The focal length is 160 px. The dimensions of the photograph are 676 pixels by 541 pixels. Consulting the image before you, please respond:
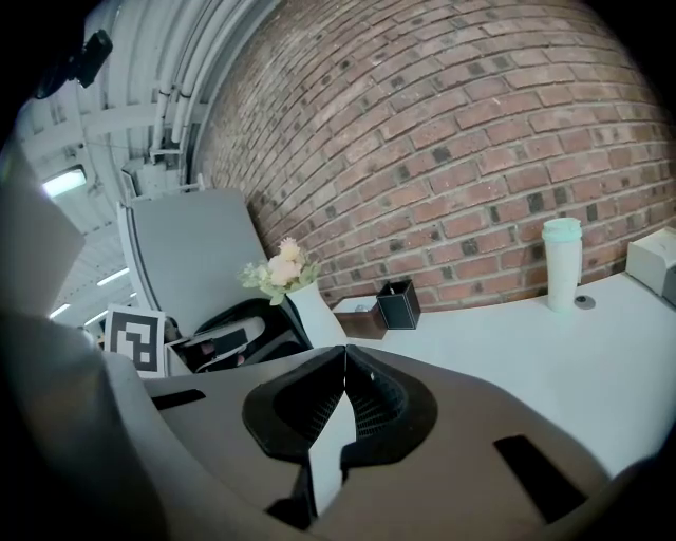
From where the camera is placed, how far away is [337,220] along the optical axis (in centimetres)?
52.0

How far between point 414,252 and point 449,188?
0.615 ft

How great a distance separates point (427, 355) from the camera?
312mm

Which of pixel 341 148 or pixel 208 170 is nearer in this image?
pixel 341 148

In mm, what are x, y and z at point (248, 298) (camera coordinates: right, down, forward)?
(-401, 125, 615)

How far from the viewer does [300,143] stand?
47.9cm

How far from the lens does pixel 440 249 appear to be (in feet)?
1.254

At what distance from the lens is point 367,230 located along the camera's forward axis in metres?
0.479

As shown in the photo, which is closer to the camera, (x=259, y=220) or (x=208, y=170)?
(x=259, y=220)

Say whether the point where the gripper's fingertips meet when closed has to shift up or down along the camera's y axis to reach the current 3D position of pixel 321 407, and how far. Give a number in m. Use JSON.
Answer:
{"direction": "down", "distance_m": 0.029}

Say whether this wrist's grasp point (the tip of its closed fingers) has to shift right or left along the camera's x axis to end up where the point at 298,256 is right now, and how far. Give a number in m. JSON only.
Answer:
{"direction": "left", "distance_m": 0.089}

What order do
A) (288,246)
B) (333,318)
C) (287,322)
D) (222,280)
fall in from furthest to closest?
(287,322) > (222,280) > (333,318) > (288,246)

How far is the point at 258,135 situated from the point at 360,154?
0.565 metres

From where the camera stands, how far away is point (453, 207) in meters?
0.329

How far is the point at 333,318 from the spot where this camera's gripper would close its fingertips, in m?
0.292

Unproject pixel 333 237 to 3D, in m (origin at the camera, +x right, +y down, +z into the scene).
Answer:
(-0.036, -0.112, 0.557)

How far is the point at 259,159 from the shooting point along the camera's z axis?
61.7 centimetres

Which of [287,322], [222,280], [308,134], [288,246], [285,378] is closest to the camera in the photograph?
[285,378]

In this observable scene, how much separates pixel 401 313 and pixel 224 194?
0.868 metres

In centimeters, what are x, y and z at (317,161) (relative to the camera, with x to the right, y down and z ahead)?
(-8.7, -36.3, 47.5)

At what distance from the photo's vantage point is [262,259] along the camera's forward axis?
0.707m

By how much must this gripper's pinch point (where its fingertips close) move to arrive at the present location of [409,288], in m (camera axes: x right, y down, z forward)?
(0.188, 0.002, 0.314)

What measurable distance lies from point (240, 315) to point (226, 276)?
16.9cm

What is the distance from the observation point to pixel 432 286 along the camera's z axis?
429 mm

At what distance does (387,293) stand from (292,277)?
0.927ft

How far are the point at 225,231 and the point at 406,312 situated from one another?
0.751 metres

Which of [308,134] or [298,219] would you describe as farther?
[298,219]
